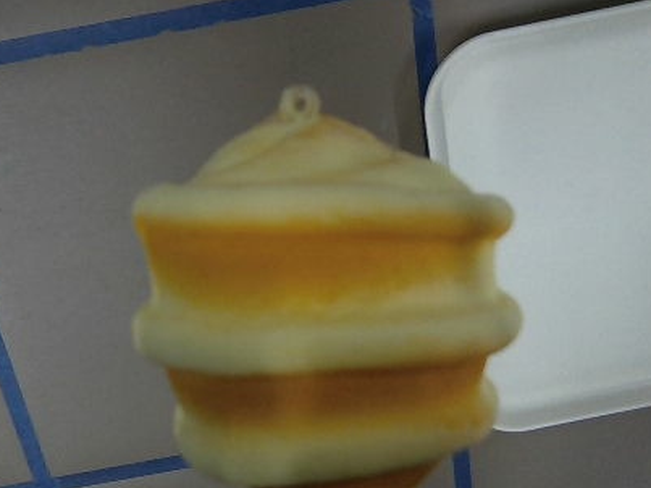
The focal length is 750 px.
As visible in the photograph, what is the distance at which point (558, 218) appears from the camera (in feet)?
1.28

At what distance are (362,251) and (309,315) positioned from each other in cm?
1.3

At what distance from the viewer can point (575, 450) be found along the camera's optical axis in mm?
458

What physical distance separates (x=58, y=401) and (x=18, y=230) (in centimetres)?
10.2

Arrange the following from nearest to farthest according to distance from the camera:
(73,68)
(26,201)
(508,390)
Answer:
(73,68), (26,201), (508,390)

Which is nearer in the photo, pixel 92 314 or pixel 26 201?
pixel 26 201

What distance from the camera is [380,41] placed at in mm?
344

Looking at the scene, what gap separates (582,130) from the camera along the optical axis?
1.225ft

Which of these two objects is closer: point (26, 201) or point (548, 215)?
point (26, 201)

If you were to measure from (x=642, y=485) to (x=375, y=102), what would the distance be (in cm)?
29.5

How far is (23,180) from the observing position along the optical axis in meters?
0.35

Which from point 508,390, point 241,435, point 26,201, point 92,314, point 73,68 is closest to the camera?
point 241,435

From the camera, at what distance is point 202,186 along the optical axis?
124 mm

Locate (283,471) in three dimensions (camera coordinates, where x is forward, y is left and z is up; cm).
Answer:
(12.0, 0.7, -3.6)

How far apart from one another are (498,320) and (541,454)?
0.23m

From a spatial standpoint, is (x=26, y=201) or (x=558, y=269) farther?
(x=558, y=269)

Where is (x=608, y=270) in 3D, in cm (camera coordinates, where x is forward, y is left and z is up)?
(40.8, -14.7, -1.4)

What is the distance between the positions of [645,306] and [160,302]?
1.184 ft

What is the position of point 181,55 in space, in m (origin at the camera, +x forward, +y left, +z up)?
(0.335, 0.065, 0.086)

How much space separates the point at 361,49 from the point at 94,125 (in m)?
0.13

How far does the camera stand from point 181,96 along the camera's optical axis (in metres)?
0.34

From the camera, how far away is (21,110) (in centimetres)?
33.5

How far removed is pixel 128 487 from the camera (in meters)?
0.43
